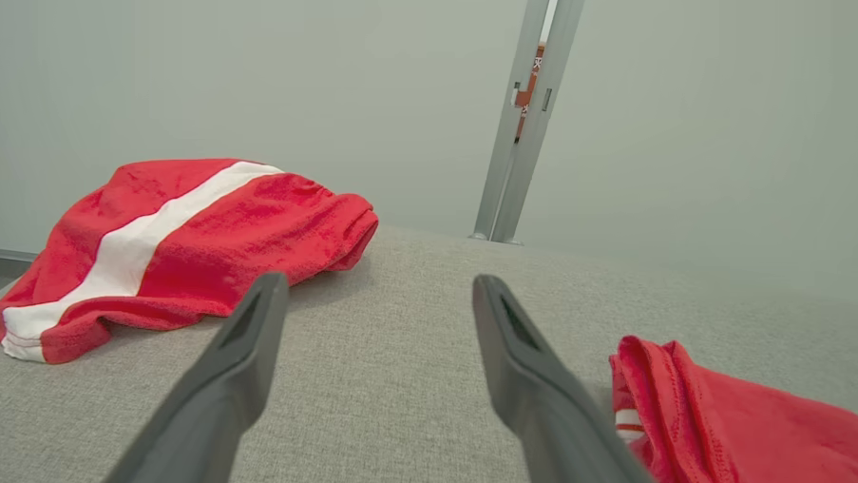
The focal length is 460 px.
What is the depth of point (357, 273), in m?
0.400
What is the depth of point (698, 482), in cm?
19.5
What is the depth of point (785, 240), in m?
0.796
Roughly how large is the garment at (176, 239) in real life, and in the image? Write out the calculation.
Physical size ≈ 24.9 cm
Edges: (13, 287), (334, 194)
Size in the image = √((334 − 13)² + (287 − 194)²) = 334 px
